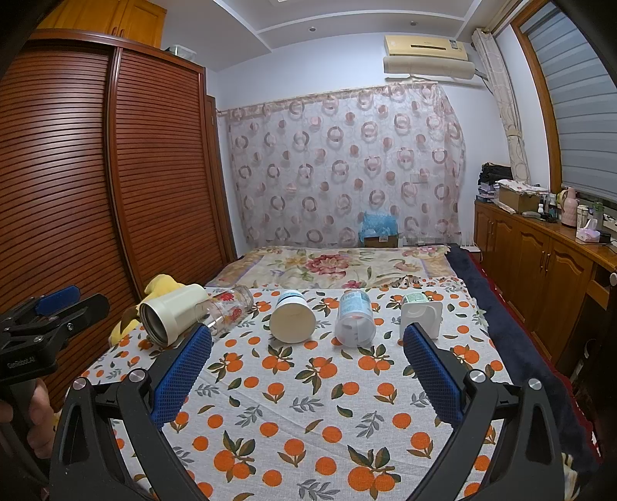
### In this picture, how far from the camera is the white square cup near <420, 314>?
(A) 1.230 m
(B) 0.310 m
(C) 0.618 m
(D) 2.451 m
B

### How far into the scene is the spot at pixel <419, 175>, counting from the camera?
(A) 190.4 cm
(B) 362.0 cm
A

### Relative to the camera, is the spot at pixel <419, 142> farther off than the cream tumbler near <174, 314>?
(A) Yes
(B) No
A

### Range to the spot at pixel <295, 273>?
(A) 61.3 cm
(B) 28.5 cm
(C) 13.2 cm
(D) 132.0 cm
D

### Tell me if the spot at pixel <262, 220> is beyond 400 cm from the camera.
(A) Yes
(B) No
B

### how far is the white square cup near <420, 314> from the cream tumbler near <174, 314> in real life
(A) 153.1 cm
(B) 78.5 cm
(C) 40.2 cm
C

